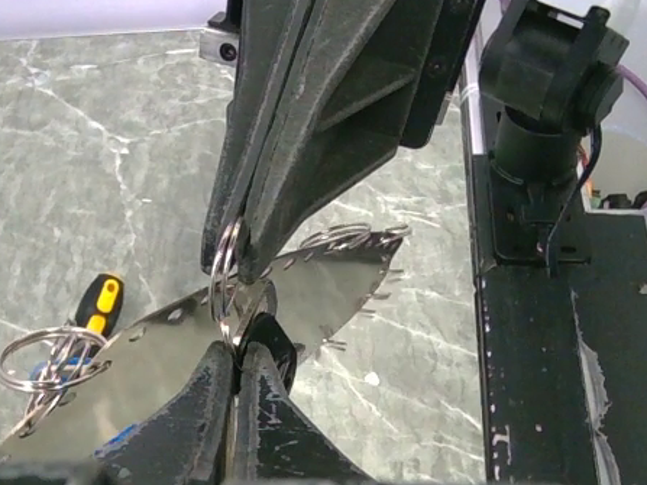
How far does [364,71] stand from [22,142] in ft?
1.829

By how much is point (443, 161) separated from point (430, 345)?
0.183 m

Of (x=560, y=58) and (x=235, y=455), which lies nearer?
(x=235, y=455)

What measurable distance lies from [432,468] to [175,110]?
1.392ft

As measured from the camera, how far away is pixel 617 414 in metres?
0.407

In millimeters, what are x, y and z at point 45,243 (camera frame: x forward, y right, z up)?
(533, -246, -1)

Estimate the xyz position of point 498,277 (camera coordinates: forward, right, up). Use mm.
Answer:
(478, 129, -27)

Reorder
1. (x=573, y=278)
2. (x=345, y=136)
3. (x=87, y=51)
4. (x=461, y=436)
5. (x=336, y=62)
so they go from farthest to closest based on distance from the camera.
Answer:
1. (x=87, y=51)
2. (x=573, y=278)
3. (x=461, y=436)
4. (x=345, y=136)
5. (x=336, y=62)

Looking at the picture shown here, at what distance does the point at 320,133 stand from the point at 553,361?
1.114ft

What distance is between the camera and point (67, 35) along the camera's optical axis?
738 mm

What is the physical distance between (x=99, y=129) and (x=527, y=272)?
428 millimetres

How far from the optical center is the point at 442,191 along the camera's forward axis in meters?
0.540

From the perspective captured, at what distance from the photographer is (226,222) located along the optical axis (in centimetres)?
13.1

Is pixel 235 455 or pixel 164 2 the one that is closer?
pixel 235 455

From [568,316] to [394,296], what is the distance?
12.2 cm

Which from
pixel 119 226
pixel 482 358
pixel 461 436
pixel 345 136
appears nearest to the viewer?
pixel 345 136

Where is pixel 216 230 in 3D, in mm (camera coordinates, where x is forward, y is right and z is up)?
(133, -23, 2)

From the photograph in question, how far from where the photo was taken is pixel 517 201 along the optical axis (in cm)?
50.9

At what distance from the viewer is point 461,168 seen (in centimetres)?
55.5

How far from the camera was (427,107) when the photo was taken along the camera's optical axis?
0.617 feet

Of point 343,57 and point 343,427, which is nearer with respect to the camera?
point 343,57

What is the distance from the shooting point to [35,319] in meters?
0.484

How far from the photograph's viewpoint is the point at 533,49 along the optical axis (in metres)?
0.425
